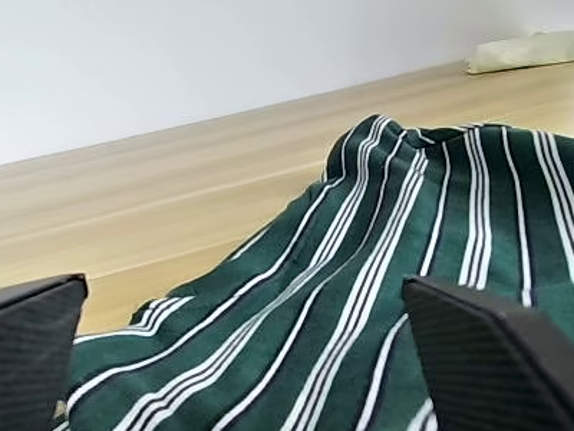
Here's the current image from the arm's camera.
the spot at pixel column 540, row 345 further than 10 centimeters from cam no
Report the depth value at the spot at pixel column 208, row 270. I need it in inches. approximately 10.2 inches
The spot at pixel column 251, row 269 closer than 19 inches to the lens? yes
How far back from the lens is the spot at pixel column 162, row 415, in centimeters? approximately 16.1 centimeters
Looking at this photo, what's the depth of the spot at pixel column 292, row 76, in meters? approximately 0.696 meters
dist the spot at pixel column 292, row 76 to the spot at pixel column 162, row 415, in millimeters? approximately 612 millimeters
